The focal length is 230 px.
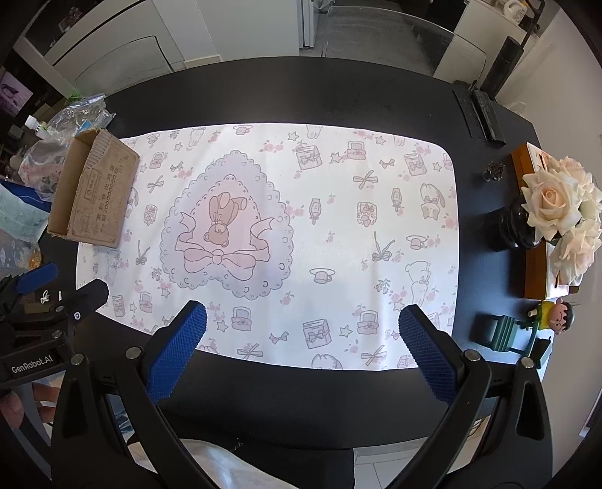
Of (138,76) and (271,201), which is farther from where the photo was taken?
(138,76)

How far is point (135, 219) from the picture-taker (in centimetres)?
35.9

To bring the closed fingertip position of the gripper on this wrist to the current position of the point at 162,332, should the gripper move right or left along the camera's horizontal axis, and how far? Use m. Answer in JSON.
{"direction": "left", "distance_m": 0.062}

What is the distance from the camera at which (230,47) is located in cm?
117.3

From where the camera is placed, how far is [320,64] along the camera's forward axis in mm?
397

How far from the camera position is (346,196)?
35.0 centimetres

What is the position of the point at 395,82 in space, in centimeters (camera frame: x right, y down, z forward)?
(20.1, -33.6, 38.5)

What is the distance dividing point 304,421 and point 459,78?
2.02 meters

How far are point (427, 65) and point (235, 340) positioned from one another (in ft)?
6.91

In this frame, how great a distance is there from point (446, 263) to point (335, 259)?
0.19m

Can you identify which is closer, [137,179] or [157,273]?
[157,273]

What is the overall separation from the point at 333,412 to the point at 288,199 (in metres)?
0.36

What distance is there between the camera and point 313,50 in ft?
4.21

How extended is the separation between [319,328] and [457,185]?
0.35 meters

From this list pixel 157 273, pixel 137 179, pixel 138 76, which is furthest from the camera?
pixel 138 76

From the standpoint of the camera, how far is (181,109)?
39.3cm

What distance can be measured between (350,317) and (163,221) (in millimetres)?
348

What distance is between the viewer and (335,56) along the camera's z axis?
126.7cm

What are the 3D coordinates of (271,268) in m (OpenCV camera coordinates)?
(-0.044, 0.044, 0.337)

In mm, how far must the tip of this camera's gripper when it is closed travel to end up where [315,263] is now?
208

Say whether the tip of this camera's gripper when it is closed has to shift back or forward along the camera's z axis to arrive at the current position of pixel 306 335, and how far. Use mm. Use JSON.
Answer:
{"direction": "forward", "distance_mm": 192}

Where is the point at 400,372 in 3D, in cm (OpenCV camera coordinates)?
(16.0, 21.7, 30.5)

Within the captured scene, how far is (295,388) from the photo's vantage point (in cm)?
30.8

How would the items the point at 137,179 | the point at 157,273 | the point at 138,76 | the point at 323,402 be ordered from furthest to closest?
the point at 138,76
the point at 137,179
the point at 157,273
the point at 323,402

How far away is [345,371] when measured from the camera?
0.31 meters

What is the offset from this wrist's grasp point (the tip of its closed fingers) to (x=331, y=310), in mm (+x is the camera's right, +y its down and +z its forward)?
(43, 69, 196)

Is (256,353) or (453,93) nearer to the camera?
(256,353)
